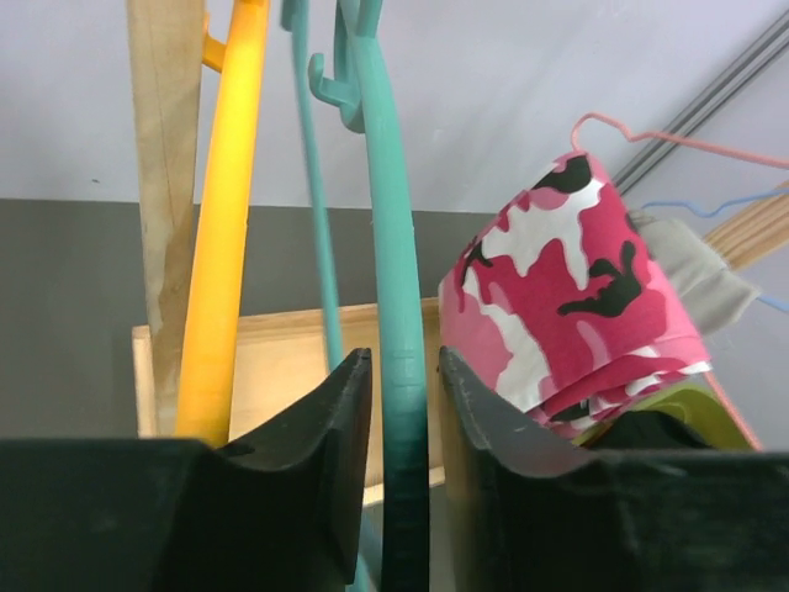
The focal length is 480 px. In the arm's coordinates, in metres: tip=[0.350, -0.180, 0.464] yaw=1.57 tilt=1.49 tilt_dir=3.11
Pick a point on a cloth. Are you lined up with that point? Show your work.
Cloth: at (560, 311)
Where the gripper would land if it went straight down: (247, 548)
Gap right in the picture ≈ 0.204 m
Gap up in the picture ≈ 0.162 m
Picture right, in the arm's axes = (cos(yaw), sin(yaw)) = (cos(1.57), sin(1.57)) = (0.001, 1.000)
Picture up, in the arm's axes = (-sin(yaw), cos(yaw)) = (-1.000, 0.001)
Move = gap right · picture right + gap up · picture up = 0.204 · (0.001, 1.000) + 0.162 · (-1.000, 0.001) = (-0.162, 0.204) m
New position = tip + move = (0.350, -0.180) + (-0.162, 0.204) = (0.188, 0.024) m
Length of the move = √((-0.162)² + 0.204²) = 0.260 m
Lined up (within 0.02 m)? 0.260 ≥ 0.02, so no
